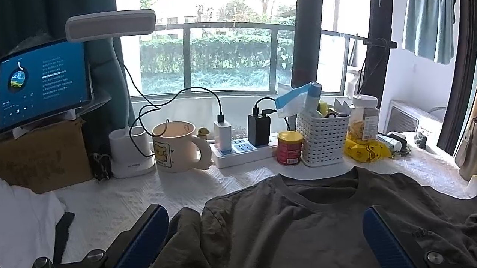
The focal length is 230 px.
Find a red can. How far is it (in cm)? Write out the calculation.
Position in the image: (289, 147)
Opposite edges: (287, 165), (291, 130)
Apparent size = sqrt((291 - 287)^2 + (165 - 130)^2) = 35 px
Physical size ≈ 7.6 cm
Depth = focal length * physical size / apparent size = 230 * 7.6 / 35 = 49.9 cm
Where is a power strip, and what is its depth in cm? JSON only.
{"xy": [242, 150], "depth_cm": 50.7}
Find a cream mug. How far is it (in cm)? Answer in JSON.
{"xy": [176, 147], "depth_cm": 43.5}
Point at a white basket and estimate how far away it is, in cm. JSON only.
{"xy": [322, 137], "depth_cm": 47.8}
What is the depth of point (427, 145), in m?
0.607
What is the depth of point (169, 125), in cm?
49.2
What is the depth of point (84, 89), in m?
0.343
